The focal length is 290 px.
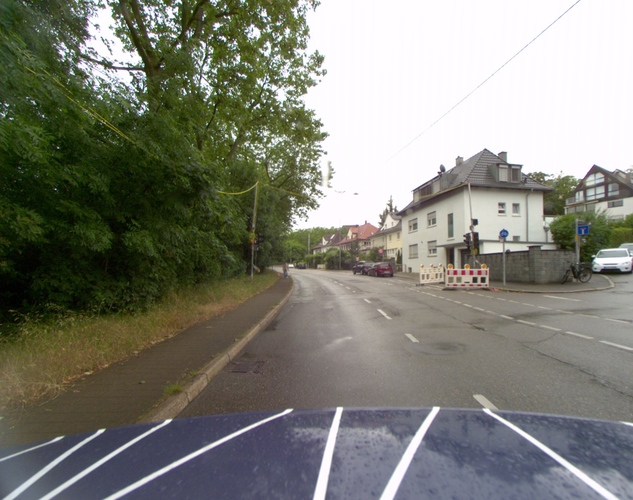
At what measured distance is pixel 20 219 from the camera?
4.60 m

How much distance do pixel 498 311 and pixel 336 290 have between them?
9.16 meters

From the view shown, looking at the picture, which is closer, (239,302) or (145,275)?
(145,275)

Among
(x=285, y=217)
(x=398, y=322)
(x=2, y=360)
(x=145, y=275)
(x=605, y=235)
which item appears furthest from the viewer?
(x=285, y=217)

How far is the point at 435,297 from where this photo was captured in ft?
39.3

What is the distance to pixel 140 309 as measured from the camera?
7.71 m

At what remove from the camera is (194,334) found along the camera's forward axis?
656cm

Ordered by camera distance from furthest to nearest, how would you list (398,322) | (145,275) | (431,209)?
(431,209) > (398,322) > (145,275)

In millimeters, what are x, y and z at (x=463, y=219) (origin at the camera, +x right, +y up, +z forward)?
(12459, 2575, 23256)

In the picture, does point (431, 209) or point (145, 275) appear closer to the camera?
point (145, 275)

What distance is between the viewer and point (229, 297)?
10246mm

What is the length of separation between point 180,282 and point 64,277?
412 cm

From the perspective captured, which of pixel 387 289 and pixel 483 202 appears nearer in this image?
pixel 387 289

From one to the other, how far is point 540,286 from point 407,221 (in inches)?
849

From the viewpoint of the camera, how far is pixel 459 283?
16818mm

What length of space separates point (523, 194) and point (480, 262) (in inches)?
434

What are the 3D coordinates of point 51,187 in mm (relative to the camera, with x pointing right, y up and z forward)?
(-3902, 910, 4655)

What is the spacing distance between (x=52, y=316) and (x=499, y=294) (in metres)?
14.9

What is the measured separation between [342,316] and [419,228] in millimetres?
24999

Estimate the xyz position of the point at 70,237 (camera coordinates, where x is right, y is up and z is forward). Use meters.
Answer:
(-3.84, 0.18, 4.86)

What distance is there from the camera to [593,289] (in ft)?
37.6

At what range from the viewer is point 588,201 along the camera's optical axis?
160ft

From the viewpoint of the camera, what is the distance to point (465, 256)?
19.4 m
